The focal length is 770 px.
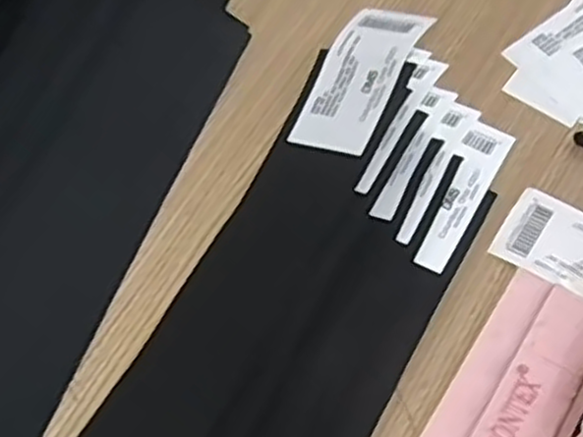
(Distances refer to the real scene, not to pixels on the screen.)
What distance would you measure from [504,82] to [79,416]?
0.817 feet

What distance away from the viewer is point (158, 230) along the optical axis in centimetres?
36.1

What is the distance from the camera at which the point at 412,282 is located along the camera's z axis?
0.319m

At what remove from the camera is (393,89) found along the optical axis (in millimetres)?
348

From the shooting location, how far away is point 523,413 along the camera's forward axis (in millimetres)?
293

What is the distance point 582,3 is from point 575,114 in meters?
0.071

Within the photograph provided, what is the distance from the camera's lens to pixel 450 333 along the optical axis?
32.0 cm

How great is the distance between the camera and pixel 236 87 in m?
0.395

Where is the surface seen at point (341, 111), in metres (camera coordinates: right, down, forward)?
(0.024, -0.047, 0.354)

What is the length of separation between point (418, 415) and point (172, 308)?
11.6 centimetres

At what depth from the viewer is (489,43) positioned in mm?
392

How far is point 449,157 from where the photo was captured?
349 millimetres

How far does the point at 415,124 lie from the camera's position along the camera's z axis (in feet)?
1.146

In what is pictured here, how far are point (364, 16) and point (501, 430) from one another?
0.206 metres

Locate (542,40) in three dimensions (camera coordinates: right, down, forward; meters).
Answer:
(0.128, -0.090, 0.390)

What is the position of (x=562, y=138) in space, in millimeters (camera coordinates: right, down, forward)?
(130, -38, 360)

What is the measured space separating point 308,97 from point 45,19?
128 mm

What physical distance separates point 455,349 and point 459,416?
0.030 meters
